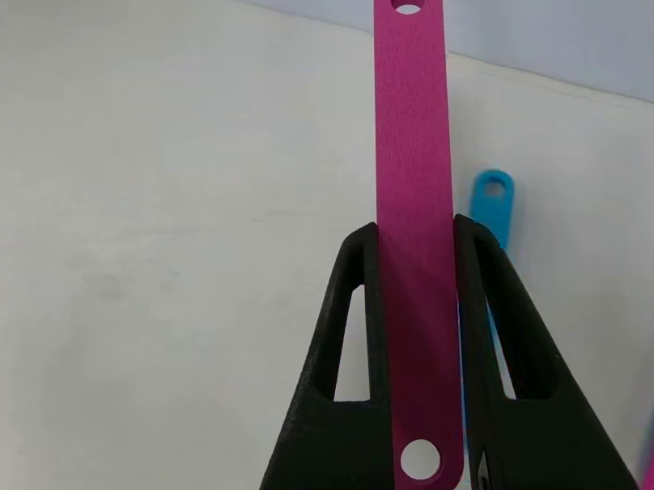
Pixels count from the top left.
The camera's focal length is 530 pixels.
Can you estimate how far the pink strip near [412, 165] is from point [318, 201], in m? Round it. 0.12
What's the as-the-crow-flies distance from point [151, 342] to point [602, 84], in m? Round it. 0.23
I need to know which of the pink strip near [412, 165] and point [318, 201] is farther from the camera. point [318, 201]
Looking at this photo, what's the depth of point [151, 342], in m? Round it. 0.23
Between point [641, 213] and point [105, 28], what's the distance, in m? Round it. 0.29
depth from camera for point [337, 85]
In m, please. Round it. 0.26
